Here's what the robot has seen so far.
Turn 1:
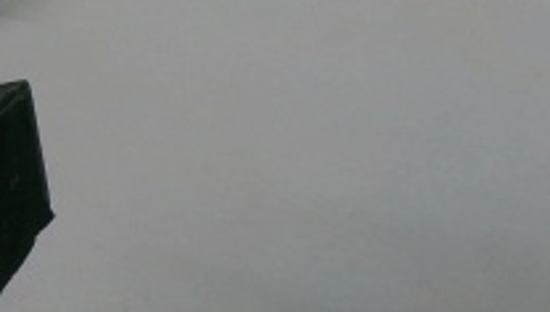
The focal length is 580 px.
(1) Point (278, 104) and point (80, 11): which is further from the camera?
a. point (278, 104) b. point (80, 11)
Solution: b
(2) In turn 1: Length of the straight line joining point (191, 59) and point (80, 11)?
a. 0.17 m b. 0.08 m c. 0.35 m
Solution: b
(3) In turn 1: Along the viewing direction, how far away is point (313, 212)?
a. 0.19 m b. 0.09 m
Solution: a
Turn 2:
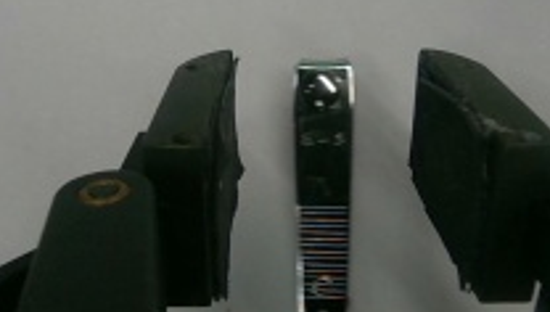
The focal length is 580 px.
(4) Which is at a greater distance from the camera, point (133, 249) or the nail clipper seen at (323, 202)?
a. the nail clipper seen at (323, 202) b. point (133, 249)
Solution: a
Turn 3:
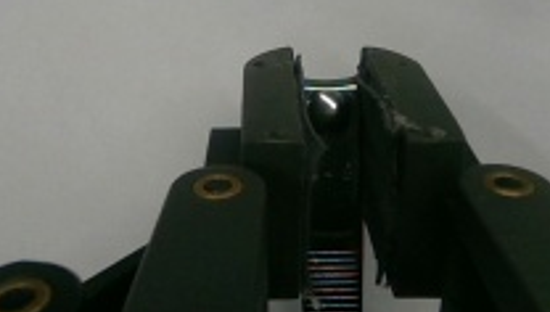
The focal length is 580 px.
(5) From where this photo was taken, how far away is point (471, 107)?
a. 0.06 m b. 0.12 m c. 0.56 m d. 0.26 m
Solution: b
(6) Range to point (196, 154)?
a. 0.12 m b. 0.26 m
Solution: a
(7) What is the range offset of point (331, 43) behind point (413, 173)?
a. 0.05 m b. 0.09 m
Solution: a
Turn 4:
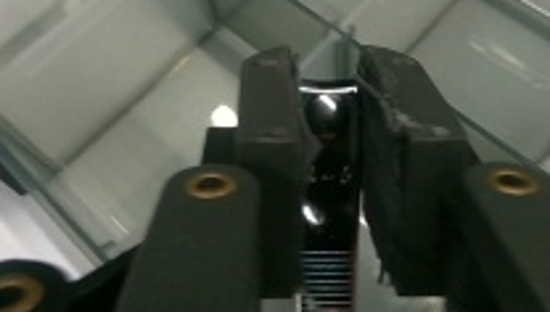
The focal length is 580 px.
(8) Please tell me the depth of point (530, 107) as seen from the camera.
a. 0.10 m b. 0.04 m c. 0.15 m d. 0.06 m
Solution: c
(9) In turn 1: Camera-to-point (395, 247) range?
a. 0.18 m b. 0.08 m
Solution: a
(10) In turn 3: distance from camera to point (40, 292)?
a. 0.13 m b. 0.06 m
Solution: b
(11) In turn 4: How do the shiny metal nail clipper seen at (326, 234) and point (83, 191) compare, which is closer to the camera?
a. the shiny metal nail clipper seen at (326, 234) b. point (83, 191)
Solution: a
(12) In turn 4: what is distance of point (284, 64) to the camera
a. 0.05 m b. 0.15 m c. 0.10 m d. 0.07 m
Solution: c
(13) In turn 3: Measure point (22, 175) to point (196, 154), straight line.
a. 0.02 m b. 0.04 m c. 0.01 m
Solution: b
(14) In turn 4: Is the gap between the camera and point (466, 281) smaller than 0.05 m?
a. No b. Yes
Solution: a
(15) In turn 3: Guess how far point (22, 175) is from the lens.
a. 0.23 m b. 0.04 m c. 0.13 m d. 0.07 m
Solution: c
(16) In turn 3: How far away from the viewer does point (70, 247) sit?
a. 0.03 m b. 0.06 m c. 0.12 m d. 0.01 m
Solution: c
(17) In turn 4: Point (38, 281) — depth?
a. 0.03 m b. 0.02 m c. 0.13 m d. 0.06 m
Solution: d
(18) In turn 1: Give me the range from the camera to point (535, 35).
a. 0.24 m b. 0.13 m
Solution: a
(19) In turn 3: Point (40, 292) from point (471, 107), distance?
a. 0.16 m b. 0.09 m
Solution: b
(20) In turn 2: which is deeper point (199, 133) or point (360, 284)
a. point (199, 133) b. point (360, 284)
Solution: b
